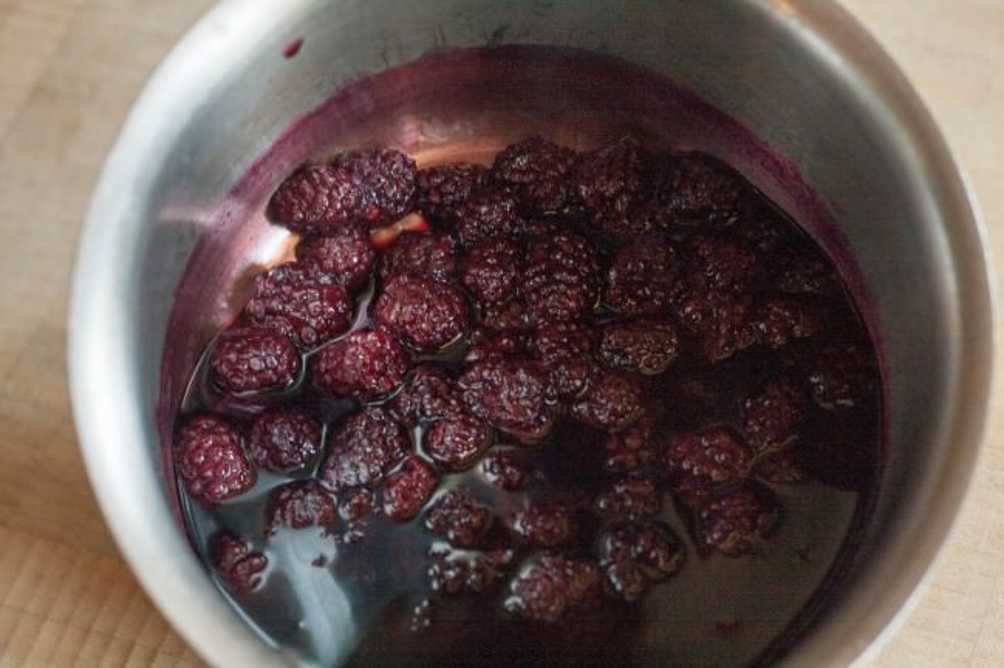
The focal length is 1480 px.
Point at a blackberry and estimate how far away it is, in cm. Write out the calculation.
Pixel: (300, 303)
Edges: (254, 289), (351, 316)
Size in the image = √((351 − 254)² + (316 − 289)²) = 101 px
True size ≈ 2.2 cm
Distance = focal length × true size / size in the image = 1480 × 2.2 / 101 = 32.2 cm
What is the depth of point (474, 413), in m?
0.31
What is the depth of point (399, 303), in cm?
31.9
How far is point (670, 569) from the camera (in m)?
0.30
